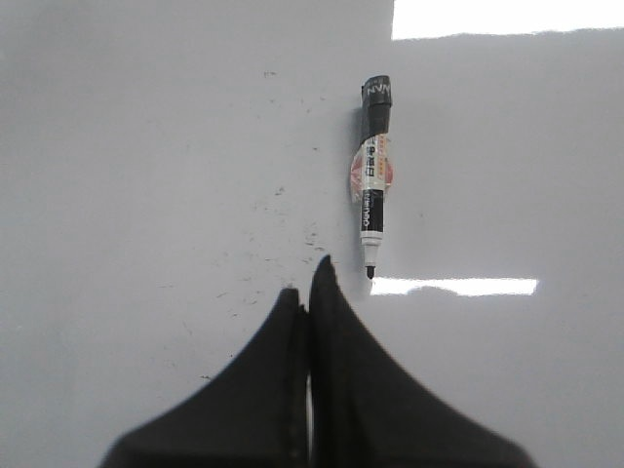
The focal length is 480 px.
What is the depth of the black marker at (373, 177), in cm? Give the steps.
True size ~ 13.9 cm
Opposite edges: (370, 278), (377, 76)
Size in the image = sqrt((377 - 370)**2 + (278 - 76)**2) = 202 px
Depth = focal length * true size / size in the image = 480 * 13.9 / 202 = 33.0 cm
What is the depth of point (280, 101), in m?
0.369
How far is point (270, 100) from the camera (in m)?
0.370
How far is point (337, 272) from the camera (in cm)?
33.7
